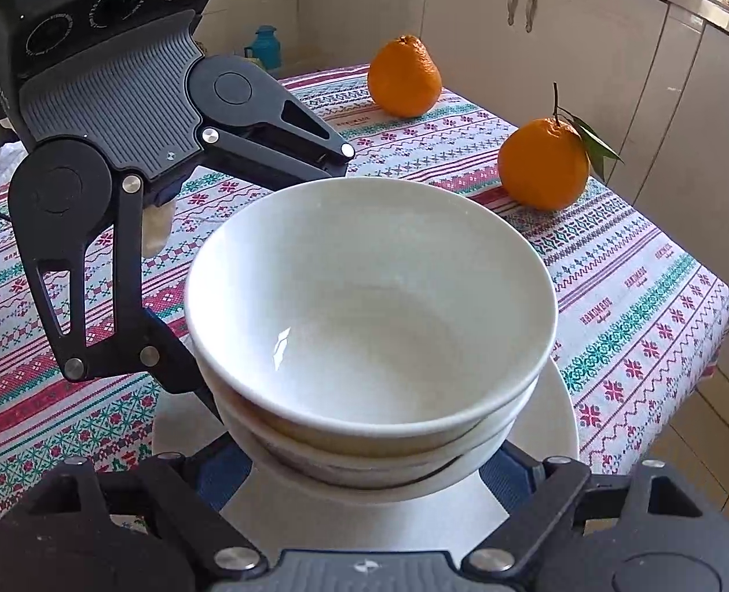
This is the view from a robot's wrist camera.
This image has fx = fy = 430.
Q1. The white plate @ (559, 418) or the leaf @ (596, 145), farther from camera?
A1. The leaf

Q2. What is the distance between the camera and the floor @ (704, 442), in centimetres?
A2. 75.8 cm

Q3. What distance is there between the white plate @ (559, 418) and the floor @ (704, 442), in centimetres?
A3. 98.2 cm

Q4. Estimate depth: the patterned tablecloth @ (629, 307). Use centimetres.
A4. 28.9 cm

